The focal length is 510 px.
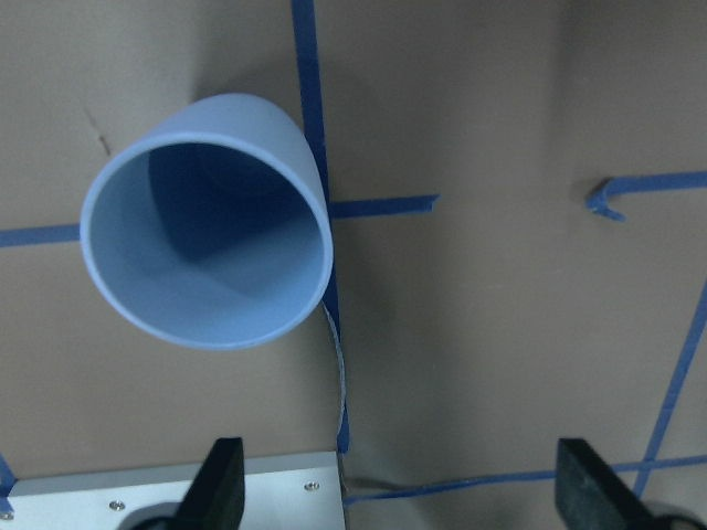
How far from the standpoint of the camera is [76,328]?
30.4cm

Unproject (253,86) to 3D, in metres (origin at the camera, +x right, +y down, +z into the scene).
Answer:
(-0.049, -0.085, 0.242)

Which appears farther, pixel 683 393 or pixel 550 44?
pixel 683 393

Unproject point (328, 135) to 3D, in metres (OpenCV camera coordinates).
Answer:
(-0.014, -0.066, 0.256)

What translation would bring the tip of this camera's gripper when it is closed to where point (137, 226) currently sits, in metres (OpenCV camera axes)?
(-0.096, -0.073, 0.035)

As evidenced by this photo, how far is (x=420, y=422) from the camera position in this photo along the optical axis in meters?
0.37

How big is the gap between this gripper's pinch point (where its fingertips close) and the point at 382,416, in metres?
0.21

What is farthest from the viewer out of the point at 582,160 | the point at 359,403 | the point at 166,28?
the point at 359,403

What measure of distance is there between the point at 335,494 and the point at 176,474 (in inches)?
4.59

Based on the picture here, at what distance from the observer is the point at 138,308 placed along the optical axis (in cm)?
17.8

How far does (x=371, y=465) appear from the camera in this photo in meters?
0.39

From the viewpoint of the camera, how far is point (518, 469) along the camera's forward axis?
0.40 metres

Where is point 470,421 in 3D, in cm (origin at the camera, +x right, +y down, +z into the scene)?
(8.2, 11.1, 36.9)

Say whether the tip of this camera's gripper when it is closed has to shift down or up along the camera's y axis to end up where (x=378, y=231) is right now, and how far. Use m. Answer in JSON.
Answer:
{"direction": "up", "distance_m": 0.077}

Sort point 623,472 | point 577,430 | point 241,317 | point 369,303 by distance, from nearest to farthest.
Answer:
point 241,317 → point 369,303 → point 577,430 → point 623,472

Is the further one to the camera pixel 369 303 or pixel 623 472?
pixel 623 472

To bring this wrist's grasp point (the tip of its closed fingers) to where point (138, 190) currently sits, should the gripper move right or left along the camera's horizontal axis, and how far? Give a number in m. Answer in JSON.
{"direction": "left", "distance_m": 0.096}

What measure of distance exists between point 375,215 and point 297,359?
0.363ft

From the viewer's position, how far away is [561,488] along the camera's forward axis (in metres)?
0.14

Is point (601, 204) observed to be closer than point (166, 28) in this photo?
No

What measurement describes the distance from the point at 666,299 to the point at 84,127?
0.35 m

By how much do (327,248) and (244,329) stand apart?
47 mm

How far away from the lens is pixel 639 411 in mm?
377

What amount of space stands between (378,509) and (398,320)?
0.622ft

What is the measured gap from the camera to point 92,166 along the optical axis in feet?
0.84

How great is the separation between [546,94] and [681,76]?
68 mm

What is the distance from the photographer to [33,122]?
24.2 centimetres
